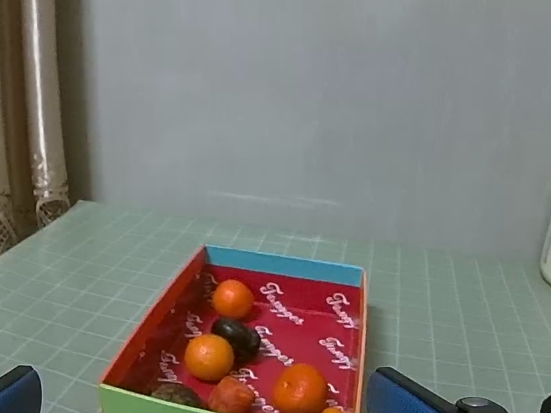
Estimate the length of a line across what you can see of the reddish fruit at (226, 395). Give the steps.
Real size ≈ 3.2 cm
Edges: (212, 389), (251, 407)
Size in the image = √((251 − 212)² + (407 − 389)²) = 43 px
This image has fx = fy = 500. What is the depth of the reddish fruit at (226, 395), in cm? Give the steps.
Distance from the camera = focal length × real size ÷ size in the image = 500 × 3.2 ÷ 43 = 37.2 cm
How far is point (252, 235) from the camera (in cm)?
68.0
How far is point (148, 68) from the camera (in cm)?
74.1
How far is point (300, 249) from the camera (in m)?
0.63
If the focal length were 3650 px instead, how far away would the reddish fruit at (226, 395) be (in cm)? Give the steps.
Distance from the camera = focal length × real size ÷ size in the image = 3650 × 3.2 ÷ 43 = 271.6 cm
